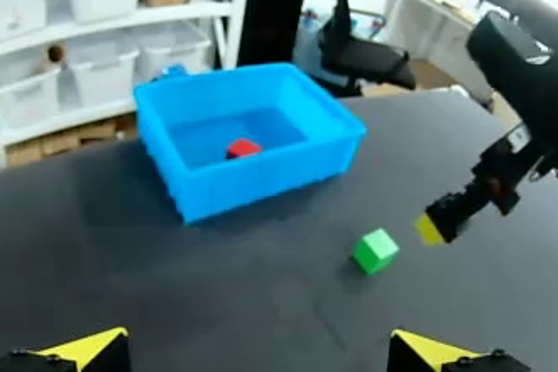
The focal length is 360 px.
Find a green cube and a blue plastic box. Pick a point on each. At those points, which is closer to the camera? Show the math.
Green cube: at (376, 247), depth ≈ 33.7 cm
Blue plastic box: at (268, 103), depth ≈ 50.6 cm
Compare the depths: 33.7 < 50.6
Closer: green cube
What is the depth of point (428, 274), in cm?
35.9
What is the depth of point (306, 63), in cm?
193.6
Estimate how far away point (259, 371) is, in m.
0.264
